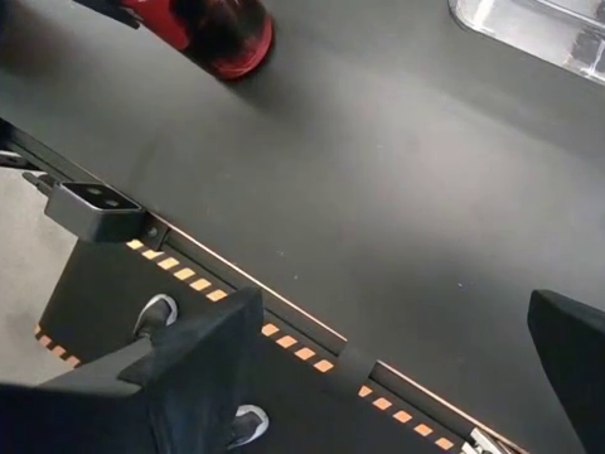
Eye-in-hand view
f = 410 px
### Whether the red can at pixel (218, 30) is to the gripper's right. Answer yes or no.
No.

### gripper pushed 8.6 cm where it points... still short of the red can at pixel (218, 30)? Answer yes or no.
Yes.

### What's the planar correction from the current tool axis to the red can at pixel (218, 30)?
Left 10.1 cm, up 8.4 cm.

